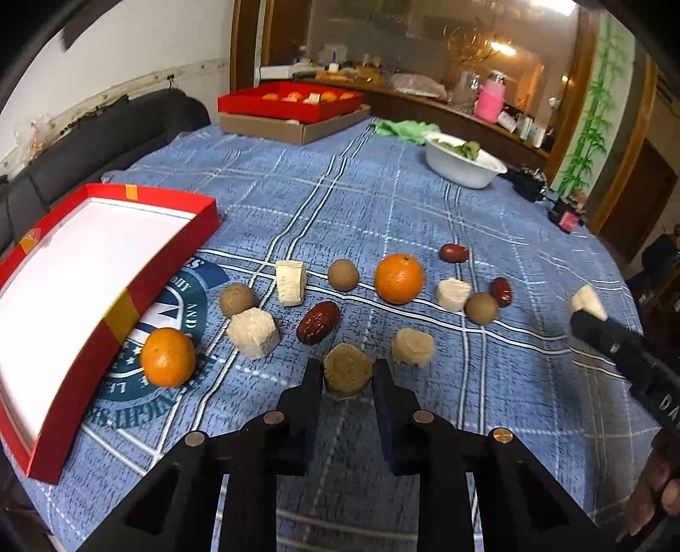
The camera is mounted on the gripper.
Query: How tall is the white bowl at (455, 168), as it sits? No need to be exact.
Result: 49 millimetres
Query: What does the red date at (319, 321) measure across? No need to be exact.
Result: 17 millimetres
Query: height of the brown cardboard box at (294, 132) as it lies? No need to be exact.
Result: 32 millimetres
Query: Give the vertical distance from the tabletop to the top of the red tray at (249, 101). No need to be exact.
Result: 73 millimetres
